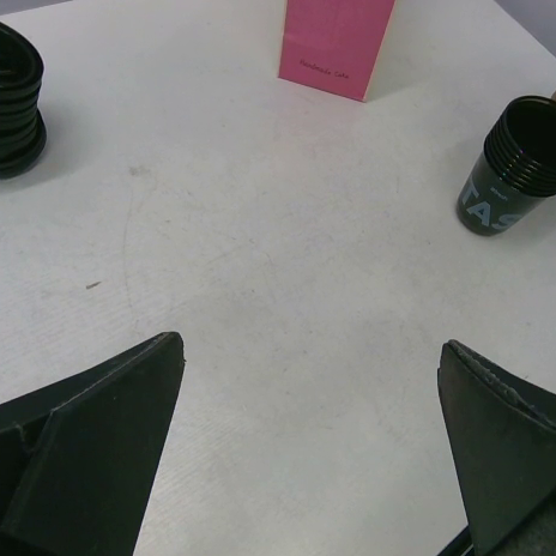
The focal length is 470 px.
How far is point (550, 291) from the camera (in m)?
0.503
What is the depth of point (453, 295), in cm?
47.7
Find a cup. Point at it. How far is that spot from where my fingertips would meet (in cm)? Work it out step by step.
Where the fingertips would meet: pixel (308, 347), depth ≈ 14.9 cm
Cup: pixel (501, 182), depth ≈ 43.4 cm
Ahead = object depth - fingertip depth = 43.4 - 14.9 = 28.5 cm
Right of the fingertips ≈ 16.9 cm
Down from the fingertips ≈ -11.9 cm
Straight-line distance = sqrt(ahead^2 + right^2 + down^2) = sqrt(28.5^2 + 16.9^2 + (-11.9)^2) = 35.2 cm
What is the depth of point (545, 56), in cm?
69.0
